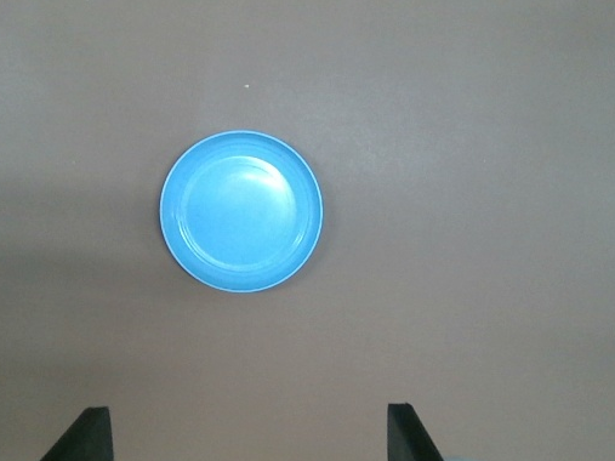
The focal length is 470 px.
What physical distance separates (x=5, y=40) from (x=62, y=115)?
0.350ft

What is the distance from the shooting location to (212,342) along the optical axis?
61.3 cm

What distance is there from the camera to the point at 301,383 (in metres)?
0.633

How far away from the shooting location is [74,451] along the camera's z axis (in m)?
0.117

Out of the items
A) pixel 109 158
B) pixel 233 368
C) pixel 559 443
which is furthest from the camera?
pixel 559 443

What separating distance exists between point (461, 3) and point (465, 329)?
16.42 inches

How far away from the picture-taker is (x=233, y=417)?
630 millimetres

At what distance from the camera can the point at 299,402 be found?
636 mm

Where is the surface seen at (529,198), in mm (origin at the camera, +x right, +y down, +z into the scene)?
(289, -42, 629)

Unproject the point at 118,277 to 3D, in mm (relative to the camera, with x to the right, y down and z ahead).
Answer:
(-244, 60, 589)

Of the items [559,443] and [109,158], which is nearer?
[109,158]

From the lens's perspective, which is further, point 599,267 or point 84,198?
point 599,267

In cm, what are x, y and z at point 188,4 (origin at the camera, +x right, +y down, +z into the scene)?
(-14.2, -27.0, 55.6)

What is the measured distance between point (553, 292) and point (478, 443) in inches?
9.34

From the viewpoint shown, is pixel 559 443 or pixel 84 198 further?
pixel 559 443

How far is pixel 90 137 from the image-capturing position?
0.564m

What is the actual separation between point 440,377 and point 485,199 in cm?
25.0

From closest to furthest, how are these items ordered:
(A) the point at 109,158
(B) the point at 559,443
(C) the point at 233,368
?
(A) the point at 109,158
(C) the point at 233,368
(B) the point at 559,443

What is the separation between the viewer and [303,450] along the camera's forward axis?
64.7cm

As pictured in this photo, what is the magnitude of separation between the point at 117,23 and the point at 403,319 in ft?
1.697

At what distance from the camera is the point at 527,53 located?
60.4 centimetres

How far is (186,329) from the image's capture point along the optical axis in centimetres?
60.7

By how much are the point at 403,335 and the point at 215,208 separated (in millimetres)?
302
